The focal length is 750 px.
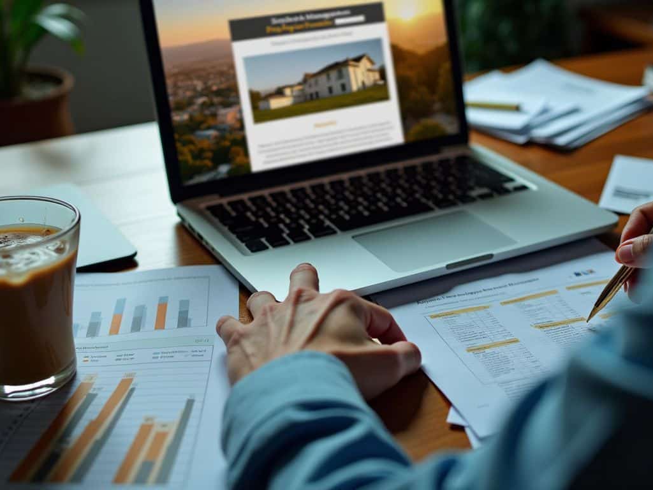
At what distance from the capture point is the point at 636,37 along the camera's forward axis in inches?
81.5

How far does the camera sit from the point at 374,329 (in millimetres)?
670

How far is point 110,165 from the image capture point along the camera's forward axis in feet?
3.85

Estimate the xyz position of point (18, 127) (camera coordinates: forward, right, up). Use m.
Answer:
(1.97, -0.79, 0.30)

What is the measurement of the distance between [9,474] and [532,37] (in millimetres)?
2132

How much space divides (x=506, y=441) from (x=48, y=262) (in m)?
0.39

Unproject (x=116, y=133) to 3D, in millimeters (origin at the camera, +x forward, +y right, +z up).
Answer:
(1296, -357, 190)

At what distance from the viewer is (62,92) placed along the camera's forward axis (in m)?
2.01

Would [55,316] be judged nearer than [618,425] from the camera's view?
No

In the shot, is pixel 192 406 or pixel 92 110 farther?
pixel 92 110

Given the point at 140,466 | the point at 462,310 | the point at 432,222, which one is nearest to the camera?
the point at 140,466

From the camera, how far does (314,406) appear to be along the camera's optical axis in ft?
1.67

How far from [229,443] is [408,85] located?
2.14 ft

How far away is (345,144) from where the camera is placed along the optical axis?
101cm

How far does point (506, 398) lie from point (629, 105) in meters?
0.86

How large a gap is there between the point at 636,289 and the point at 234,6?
0.60 meters

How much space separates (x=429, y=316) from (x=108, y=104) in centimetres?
207

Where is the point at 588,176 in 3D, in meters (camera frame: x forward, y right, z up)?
(1.05, 0.38, 0.10)

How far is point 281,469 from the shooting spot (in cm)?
48

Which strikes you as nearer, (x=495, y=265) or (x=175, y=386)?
(x=175, y=386)

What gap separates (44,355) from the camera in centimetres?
63

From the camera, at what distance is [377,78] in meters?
1.02

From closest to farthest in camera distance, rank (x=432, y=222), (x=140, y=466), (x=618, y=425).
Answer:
(x=618, y=425)
(x=140, y=466)
(x=432, y=222)
